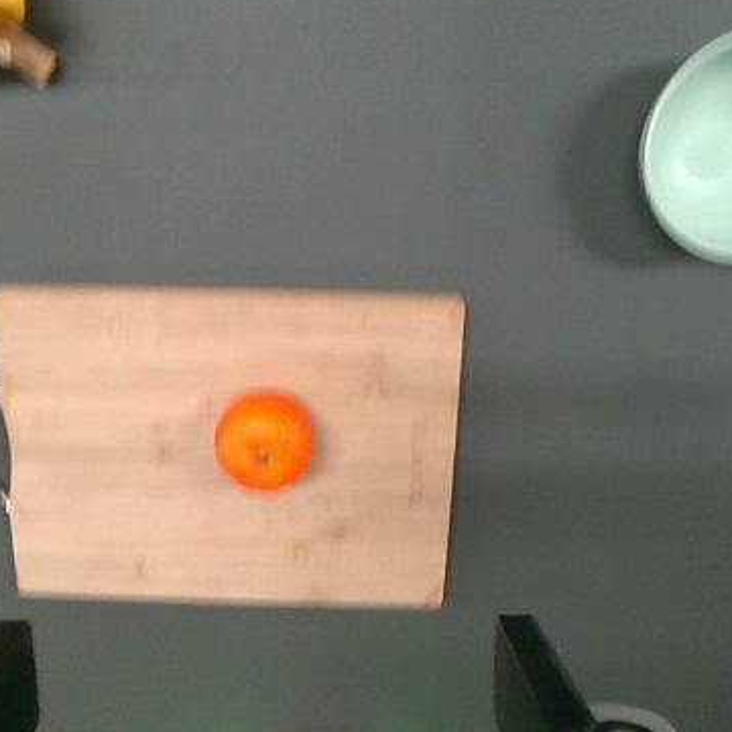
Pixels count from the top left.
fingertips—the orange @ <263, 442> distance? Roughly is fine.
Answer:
35 centimetres
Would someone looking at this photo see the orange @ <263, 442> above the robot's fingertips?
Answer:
yes
